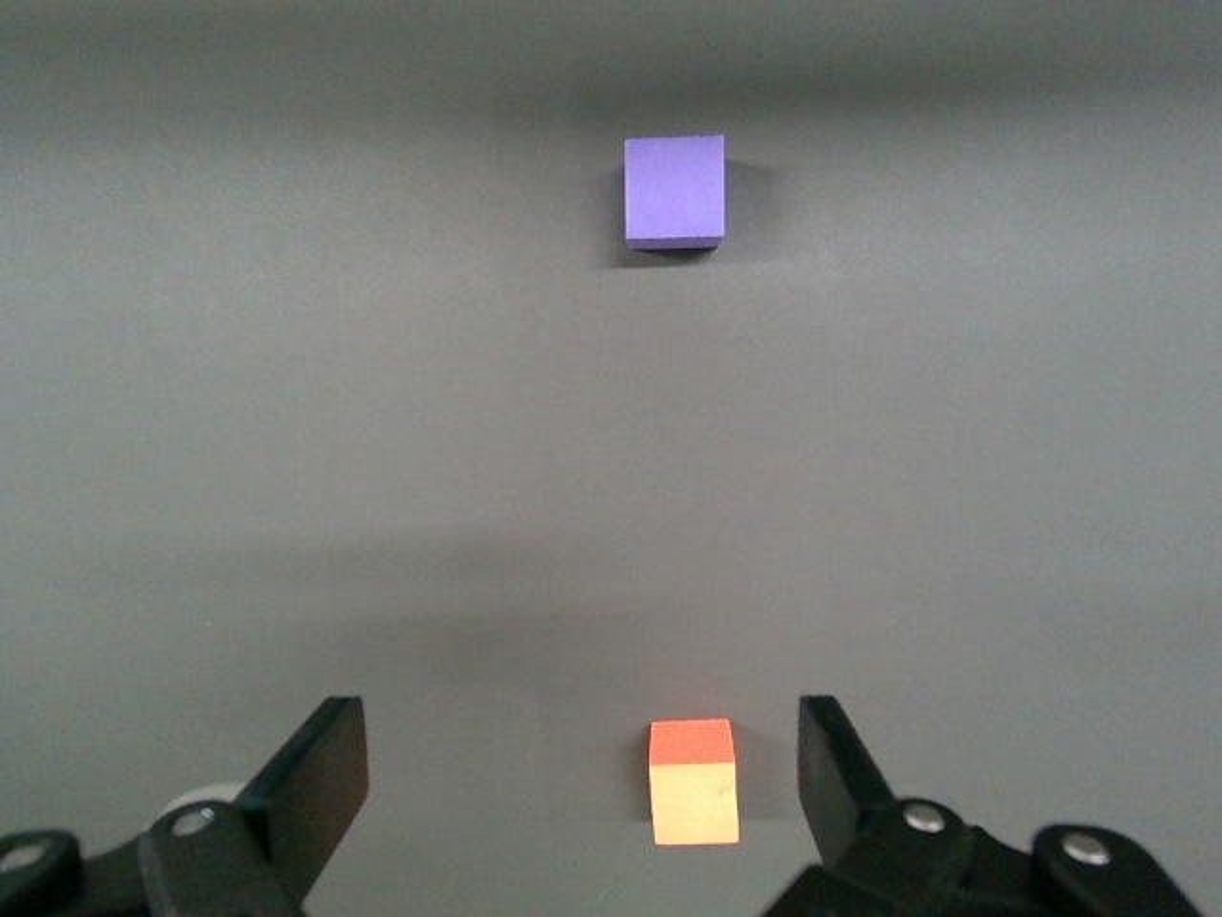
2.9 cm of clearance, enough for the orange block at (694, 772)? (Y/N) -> N
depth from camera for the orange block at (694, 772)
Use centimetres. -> 50.7 cm
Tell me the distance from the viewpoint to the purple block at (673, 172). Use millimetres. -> 449 mm
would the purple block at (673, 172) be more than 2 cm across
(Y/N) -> Y
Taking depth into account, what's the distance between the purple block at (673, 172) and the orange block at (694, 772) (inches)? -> 15.5 in
